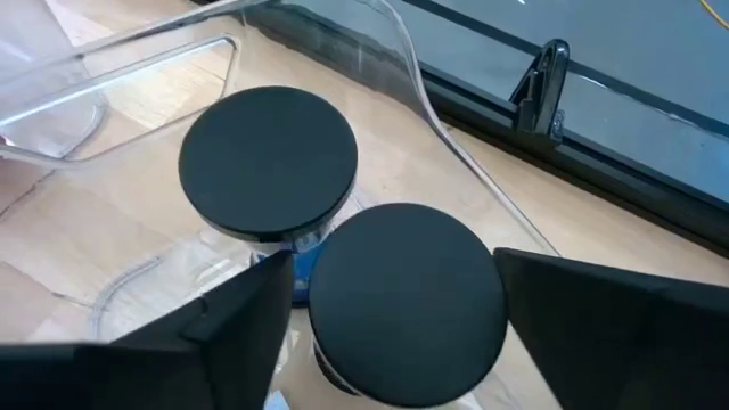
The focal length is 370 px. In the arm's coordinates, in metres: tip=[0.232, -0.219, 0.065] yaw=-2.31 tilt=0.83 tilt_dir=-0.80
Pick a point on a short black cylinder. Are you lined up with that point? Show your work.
Short black cylinder: at (406, 298)
Going straight down, the gripper lands at: (398, 267)
Offset right in the picture: about -0.002 m
Offset up in the picture: about -0.014 m
Picture right, in the arm's axes = (cos(yaw), sin(yaw)) = (cos(-2.31), sin(-2.31)) = (-0.674, -0.739)
Picture up, in the arm's axes = (-sin(yaw), cos(yaw)) = (0.739, -0.674)
Move = offset right * picture right + offset up * picture up = -0.002 * (-0.674, -0.739) + (-0.014) * (0.739, -0.674) = (-0.009, 0.011) m
Goal = tip + move = (0.232, -0.219) + (-0.009, 0.011) = (0.223, -0.208) m
Distance to move = sqrt((-0.009)^2 + 0.011^2) = 0.014 m
Lined up (within 0.02 m)? 0.014 < 0.02, so yes
